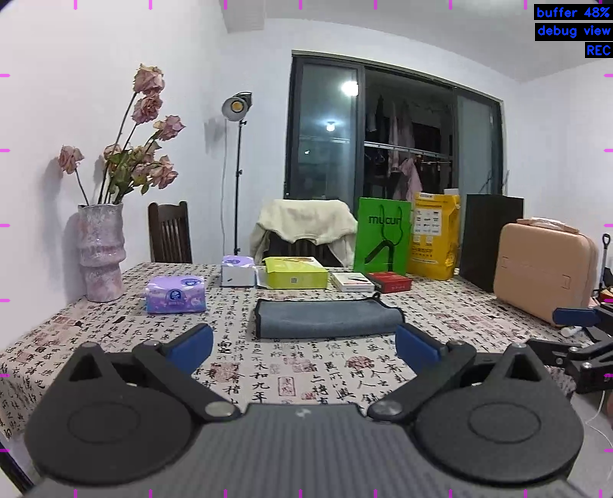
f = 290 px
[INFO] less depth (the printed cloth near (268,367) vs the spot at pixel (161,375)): the spot at pixel (161,375)
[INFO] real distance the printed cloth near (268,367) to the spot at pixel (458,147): 9.4 ft
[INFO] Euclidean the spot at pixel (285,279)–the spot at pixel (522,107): 12.0 ft
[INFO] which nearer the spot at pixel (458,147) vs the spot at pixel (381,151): the spot at pixel (458,147)
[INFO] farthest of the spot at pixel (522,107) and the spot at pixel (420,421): the spot at pixel (522,107)
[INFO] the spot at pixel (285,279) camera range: 2.6 ft
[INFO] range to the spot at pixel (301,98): 7.4 ft
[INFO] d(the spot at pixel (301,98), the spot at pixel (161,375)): 8.5 ft
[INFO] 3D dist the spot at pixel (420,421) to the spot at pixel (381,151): 11.9 ft
